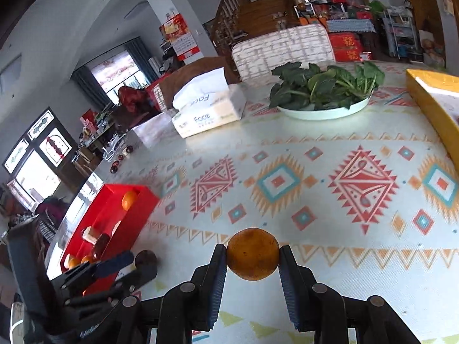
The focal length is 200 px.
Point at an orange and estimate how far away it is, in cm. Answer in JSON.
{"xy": [252, 249], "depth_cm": 10.8}
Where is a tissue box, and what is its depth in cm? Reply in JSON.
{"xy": [215, 109], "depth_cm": 33.2}
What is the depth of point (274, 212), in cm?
19.0
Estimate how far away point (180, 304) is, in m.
0.064
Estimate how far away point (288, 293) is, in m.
0.085
